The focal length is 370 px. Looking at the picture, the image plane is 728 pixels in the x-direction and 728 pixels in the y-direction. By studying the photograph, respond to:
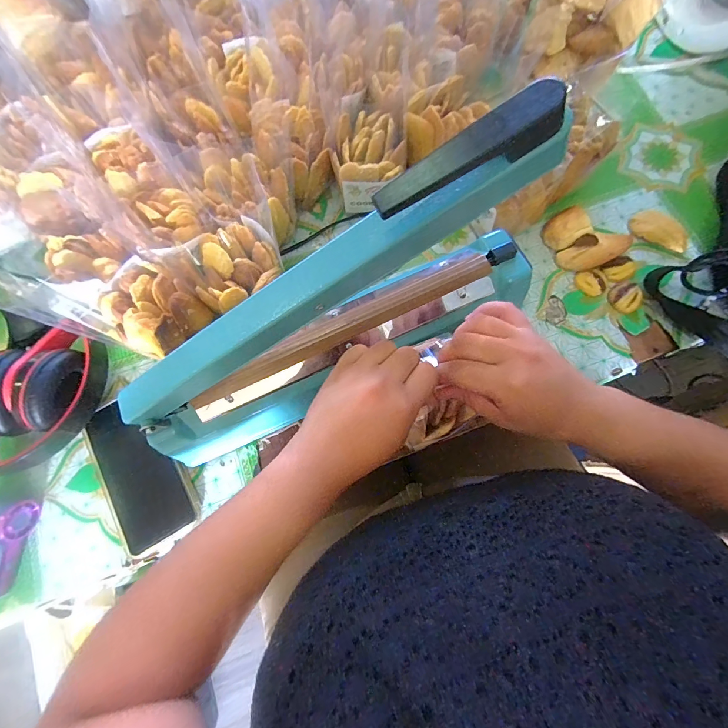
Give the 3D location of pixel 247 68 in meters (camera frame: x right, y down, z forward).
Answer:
(-0.138, -0.349, 0.432)

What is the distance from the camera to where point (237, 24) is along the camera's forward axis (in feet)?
1.479

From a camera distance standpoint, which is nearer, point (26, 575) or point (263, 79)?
point (26, 575)

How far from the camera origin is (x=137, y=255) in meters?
0.376

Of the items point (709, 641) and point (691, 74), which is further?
point (691, 74)

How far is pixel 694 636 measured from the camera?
0.153m

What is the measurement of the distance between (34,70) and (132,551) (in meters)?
0.561

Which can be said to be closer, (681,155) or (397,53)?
(397,53)

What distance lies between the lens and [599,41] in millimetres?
370

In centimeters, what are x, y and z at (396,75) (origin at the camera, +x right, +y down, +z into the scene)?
(3.6, -32.1, 40.7)

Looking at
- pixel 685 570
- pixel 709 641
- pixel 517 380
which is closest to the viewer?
pixel 709 641

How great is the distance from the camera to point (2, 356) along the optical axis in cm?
37.1

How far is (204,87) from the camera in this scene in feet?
1.402

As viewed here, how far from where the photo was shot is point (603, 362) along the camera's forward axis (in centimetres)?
40.1

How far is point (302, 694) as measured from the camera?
0.582ft

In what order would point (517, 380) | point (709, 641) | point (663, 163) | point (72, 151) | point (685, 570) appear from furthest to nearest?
point (663, 163), point (72, 151), point (517, 380), point (685, 570), point (709, 641)

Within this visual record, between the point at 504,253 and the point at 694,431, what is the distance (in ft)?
0.677

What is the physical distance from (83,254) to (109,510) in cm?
27.2

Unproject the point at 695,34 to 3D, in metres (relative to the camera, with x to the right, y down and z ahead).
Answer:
(0.429, -0.427, 0.474)

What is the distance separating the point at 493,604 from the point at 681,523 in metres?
0.117

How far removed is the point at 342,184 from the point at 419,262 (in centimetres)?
12.8

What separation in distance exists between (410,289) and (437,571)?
242 mm

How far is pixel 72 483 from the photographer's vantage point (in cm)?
39.3
